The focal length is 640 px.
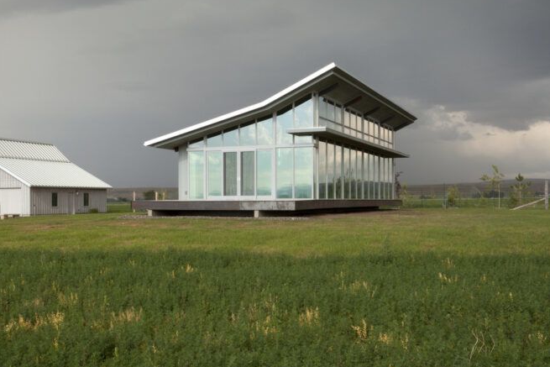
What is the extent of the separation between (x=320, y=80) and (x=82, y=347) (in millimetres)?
22651

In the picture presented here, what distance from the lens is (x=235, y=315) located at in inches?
376

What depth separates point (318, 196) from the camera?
1199 inches

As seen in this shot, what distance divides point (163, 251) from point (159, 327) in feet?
21.1

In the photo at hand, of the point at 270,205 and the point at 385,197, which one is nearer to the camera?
the point at 270,205

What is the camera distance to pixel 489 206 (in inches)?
1979

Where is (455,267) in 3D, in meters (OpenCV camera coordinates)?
(3.62, 1.68, 12.92)

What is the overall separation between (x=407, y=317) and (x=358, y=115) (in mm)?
28929

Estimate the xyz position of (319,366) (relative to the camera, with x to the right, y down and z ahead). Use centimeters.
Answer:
(51, 208, 733)

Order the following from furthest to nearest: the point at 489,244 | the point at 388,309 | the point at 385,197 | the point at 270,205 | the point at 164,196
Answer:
the point at 385,197, the point at 164,196, the point at 270,205, the point at 489,244, the point at 388,309

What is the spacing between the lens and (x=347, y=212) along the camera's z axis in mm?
36576

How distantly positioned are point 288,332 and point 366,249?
811 centimetres

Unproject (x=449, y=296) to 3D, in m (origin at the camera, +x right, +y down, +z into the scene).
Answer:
(2.78, 1.80, 10.25)

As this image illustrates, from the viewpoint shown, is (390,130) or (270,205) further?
(390,130)

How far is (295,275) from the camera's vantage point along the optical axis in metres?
12.0

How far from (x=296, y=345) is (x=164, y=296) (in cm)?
320

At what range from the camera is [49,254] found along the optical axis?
607 inches

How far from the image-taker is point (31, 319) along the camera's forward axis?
9.70 meters

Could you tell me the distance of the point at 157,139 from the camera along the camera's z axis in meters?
32.1

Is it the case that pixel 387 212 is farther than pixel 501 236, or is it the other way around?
pixel 387 212

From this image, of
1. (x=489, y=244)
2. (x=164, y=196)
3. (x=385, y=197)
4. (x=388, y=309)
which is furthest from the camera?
(x=385, y=197)

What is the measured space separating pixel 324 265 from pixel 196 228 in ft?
36.4

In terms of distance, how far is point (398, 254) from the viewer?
14.6m
